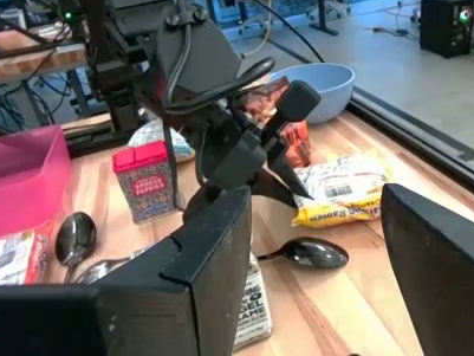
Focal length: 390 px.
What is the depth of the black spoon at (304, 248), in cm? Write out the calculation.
Actual size ≈ 2.9 cm
Edge pixels: (301, 266), (306, 237)
Size in pixels = √((306 − 301)² + (266 − 237)²) = 29 px
Distance from the camera = focal length × actual size ÷ size in pixels = 390 × 2.9 ÷ 29 = 39.0 cm
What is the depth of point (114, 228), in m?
0.47
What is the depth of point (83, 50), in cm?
150.3
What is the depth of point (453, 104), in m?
2.63
